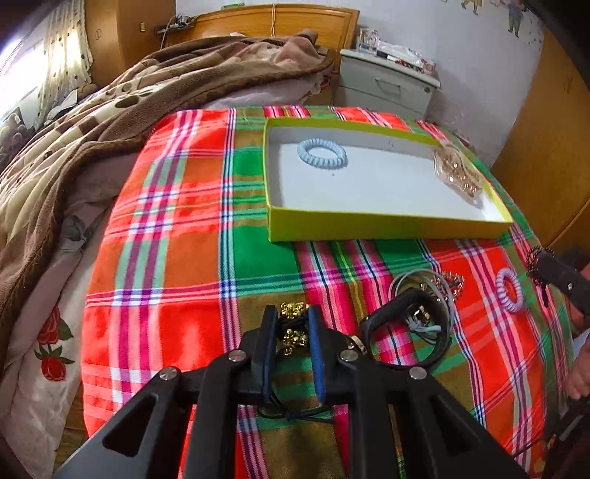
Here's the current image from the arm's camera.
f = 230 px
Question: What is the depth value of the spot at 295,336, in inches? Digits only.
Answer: 5

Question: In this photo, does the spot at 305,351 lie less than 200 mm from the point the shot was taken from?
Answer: Yes

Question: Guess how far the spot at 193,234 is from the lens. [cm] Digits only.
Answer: 16

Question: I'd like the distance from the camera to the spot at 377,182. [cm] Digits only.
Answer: 21

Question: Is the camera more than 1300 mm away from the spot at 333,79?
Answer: No

